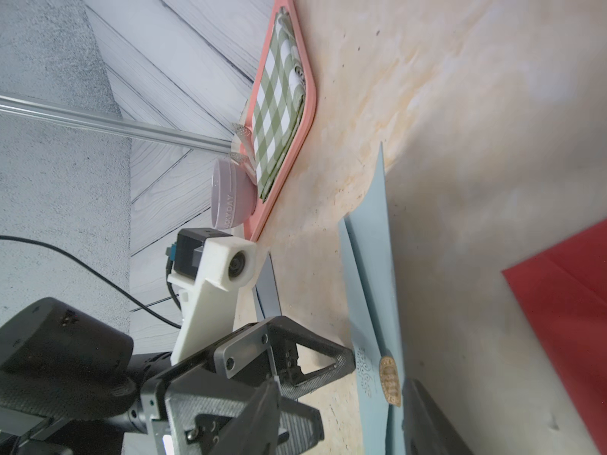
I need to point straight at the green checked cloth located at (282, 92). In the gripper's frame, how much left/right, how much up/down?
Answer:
0.073 m to the left, 0.100 m up
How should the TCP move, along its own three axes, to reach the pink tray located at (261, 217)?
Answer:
0.119 m to the left, 0.049 m down, 0.285 m forward
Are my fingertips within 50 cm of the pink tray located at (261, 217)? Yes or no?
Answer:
yes
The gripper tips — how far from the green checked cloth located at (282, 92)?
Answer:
roughly 0.307 m
